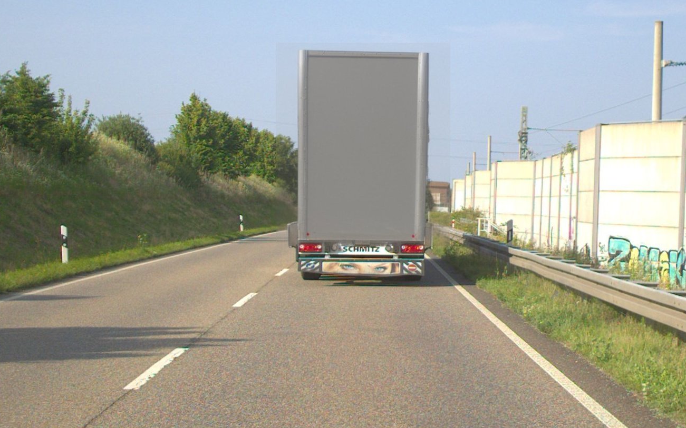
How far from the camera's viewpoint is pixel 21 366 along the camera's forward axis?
55.1ft

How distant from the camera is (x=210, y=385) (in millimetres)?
15227

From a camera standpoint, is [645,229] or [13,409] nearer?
[13,409]

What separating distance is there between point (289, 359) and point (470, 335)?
3.79 metres

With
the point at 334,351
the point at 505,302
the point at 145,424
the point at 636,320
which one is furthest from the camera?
the point at 505,302

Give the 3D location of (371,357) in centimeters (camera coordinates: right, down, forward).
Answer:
(28, 142, 1798)

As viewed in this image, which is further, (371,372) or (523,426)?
(371,372)

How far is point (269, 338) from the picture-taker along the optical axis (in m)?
20.3

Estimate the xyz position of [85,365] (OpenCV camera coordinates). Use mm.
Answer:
(-2386, 1401, 16791)

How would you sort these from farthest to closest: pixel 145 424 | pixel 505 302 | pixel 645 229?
pixel 645 229, pixel 505 302, pixel 145 424

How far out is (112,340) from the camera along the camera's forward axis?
65.3 ft

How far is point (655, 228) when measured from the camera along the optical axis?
174ft

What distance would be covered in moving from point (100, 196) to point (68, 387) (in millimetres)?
56306

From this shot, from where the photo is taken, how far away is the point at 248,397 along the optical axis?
46.8 ft

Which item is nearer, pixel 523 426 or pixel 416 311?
pixel 523 426

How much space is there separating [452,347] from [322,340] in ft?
5.35

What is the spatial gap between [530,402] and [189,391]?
9.12 ft

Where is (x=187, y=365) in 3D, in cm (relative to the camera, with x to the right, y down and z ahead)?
(-146, 141, 1693)

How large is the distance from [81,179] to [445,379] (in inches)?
2112

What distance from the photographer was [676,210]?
52141 millimetres

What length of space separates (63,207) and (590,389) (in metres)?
46.1

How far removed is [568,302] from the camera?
25.7 meters

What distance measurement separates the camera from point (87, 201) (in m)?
64.4
